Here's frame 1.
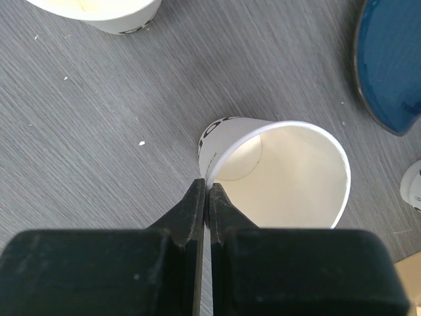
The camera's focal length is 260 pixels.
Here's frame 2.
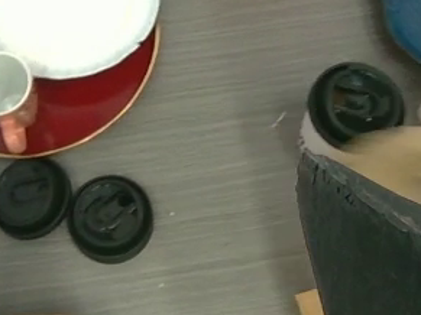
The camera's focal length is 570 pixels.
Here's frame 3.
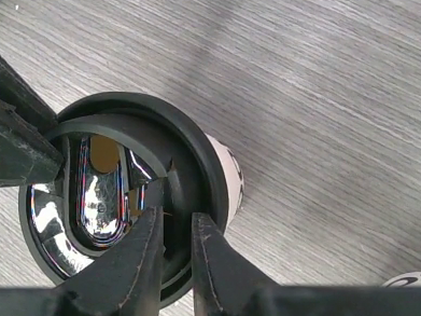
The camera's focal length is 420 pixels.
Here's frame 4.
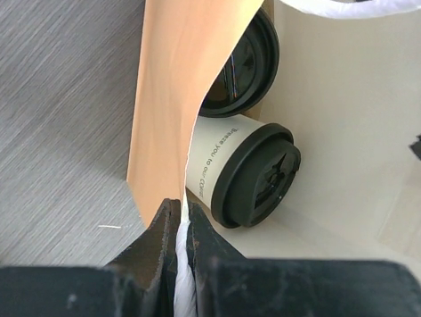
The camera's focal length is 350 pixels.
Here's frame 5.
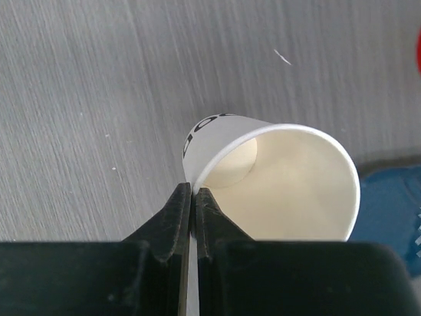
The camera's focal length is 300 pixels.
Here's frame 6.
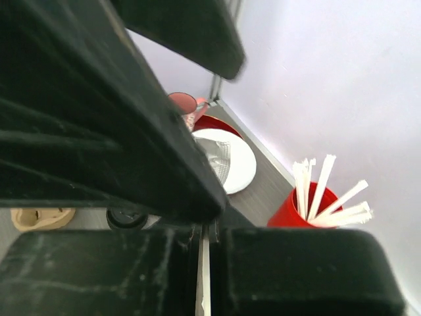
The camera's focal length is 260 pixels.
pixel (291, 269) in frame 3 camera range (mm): 254
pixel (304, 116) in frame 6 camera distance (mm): 643
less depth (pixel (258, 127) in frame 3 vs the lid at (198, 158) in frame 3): lid at (198, 158) in frame 3
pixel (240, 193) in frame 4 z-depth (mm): 245
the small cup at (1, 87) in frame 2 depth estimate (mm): 559
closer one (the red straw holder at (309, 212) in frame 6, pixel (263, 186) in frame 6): red straw holder at (309, 212) in frame 6
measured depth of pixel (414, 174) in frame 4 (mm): 208
